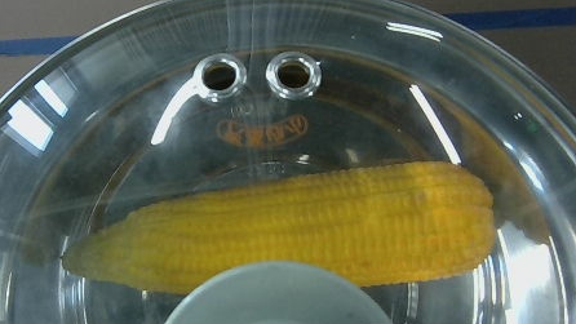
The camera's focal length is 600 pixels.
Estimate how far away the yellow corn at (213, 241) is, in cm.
23.8
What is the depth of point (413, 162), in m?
0.233
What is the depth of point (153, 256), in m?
0.235
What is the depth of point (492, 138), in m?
0.203
